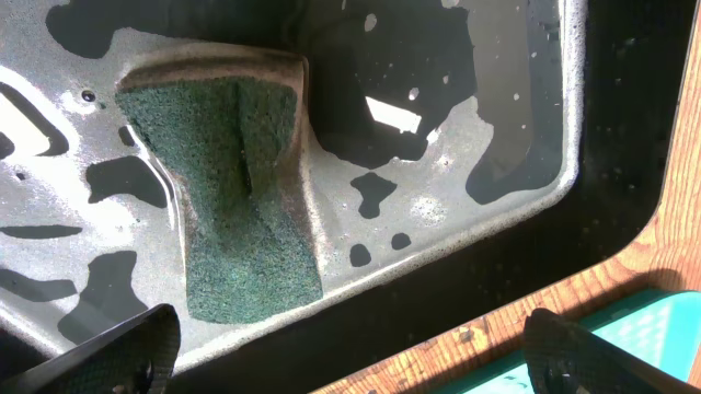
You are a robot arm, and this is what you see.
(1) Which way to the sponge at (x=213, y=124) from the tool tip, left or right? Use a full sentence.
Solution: The lateral correction needed for the sponge at (x=213, y=124) is to the left.
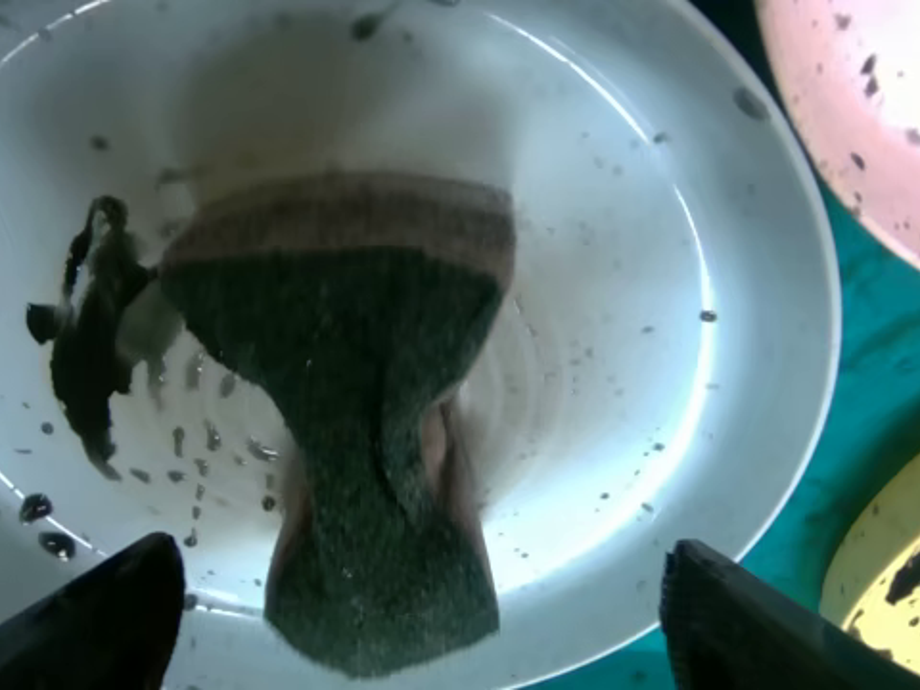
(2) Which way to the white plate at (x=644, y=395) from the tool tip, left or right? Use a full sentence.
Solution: The lateral correction needed for the white plate at (x=644, y=395) is to the right.
